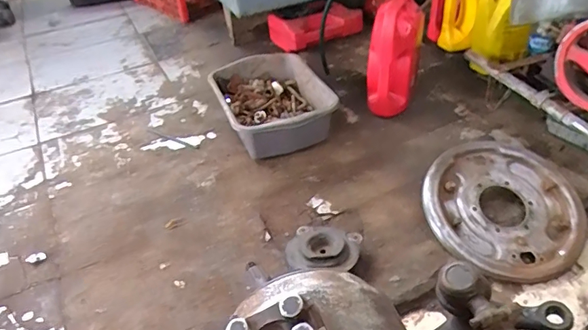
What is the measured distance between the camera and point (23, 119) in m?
1.181

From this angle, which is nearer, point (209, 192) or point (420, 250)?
point (420, 250)

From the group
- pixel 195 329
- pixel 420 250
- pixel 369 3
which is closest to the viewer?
pixel 195 329

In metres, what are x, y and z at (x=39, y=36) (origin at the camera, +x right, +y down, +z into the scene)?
(-0.753, -0.381, 1.358)

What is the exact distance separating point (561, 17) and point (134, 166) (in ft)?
3.150

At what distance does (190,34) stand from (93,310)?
0.878 m

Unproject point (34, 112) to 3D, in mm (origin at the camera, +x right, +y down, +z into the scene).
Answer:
(-680, -139, 1202)

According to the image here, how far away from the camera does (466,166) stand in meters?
0.905

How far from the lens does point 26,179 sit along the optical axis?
1032mm

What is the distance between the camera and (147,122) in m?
1.156

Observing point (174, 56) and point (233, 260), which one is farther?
point (174, 56)

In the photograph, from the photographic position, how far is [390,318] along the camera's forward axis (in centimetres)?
40.1

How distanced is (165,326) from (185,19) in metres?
0.993

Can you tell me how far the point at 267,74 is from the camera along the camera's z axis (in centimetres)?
117.3

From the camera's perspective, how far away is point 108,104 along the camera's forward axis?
1.215m

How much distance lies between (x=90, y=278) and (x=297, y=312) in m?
0.634

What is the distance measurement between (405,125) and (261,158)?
0.363 m

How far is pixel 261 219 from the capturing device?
0.932 meters

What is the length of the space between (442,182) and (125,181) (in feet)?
2.229

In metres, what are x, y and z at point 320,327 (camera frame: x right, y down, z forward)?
(0.019, 0.118, 0.333)

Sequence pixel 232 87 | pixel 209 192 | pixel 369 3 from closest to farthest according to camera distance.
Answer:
pixel 209 192
pixel 232 87
pixel 369 3

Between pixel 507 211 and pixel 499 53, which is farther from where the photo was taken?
pixel 499 53

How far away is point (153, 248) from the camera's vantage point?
0.879 metres
